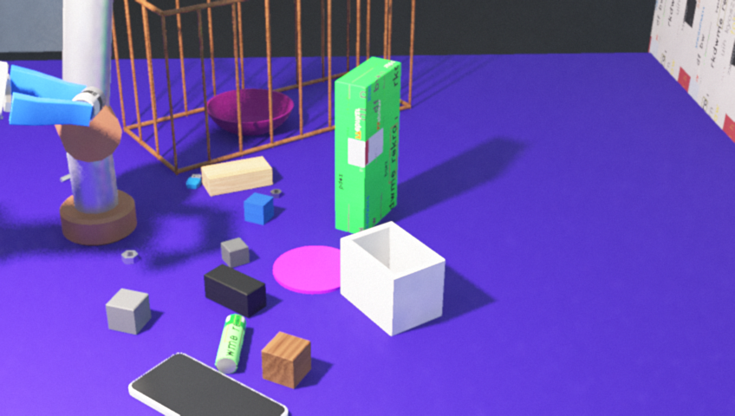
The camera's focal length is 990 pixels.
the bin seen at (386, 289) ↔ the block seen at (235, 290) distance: 159 mm
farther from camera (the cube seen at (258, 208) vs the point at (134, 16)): the point at (134, 16)
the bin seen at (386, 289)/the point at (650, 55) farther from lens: the point at (650, 55)
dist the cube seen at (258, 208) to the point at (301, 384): 310 mm
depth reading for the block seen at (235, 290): 1022 mm
